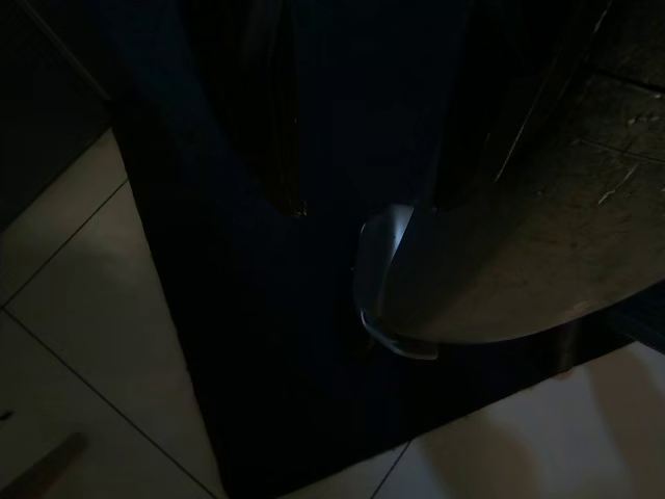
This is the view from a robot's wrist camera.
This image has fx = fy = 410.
Question: Which is the more distant of the spot at (529,197) and the spot at (54,361)? Tell me briefly.
Answer: Looks like the spot at (54,361).

Question: How far off is the spot at (107,192) from the spot at (529,197)? Use centimetres. A rough figure will do. Answer in a sentence.
Answer: I'd say 70 centimetres.

Question: Can you tell how far the spot at (477,285) is from the camera? Use centimetres. A rough figure will do. Tell me briefly.
Answer: Around 14 centimetres.

Question: How far away does the spot at (107,192) sit from the point where this was shot? Use centimetres. A rough figure will do. Tell me briefly.
Answer: 66 centimetres from the camera.

Question: Estimate how far from the lens the spot at (628,190) is. Use centimetres. A rough figure will do. Answer in a sentence.
Answer: I'd estimate 9 centimetres.

